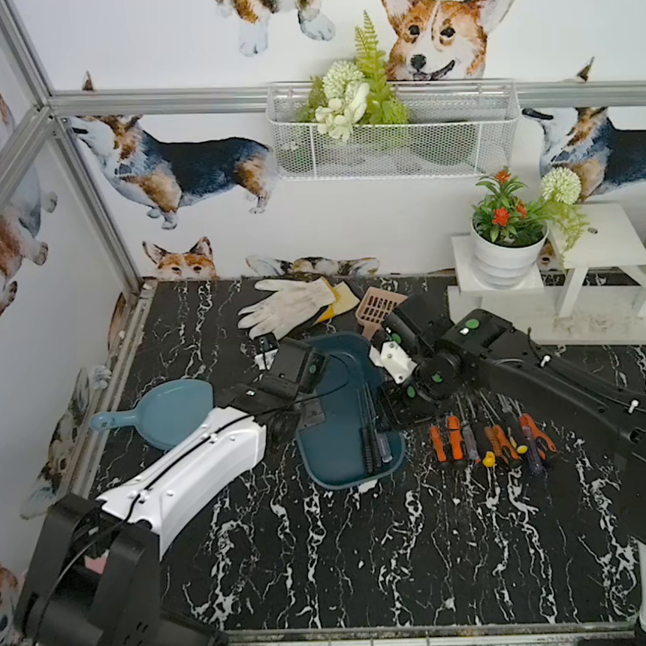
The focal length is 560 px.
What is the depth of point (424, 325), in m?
0.691
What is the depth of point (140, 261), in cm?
123.3
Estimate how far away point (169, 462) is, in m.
0.517
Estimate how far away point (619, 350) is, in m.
1.121
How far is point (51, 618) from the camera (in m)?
0.438
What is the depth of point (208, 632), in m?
0.644
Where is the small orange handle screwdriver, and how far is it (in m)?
(502, 437), 0.967 m
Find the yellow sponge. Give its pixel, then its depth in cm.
(345, 297), 119.3 cm
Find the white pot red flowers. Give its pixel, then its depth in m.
(508, 231), 0.889 m
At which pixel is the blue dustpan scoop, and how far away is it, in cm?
(158, 414), 102.9 cm
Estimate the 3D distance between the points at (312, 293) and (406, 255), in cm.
22.4
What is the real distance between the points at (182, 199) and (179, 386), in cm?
37.3
